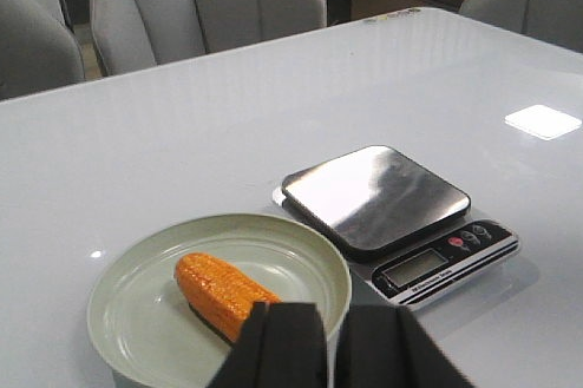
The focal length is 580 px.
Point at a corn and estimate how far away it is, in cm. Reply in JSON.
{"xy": [218, 290], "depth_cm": 42.0}
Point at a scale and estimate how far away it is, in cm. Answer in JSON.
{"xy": [407, 231], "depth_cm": 49.1}
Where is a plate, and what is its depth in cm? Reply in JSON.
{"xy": [148, 334], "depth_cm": 43.3}
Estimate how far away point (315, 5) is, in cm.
120.9
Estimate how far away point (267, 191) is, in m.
0.614
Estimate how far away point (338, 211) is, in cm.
51.4
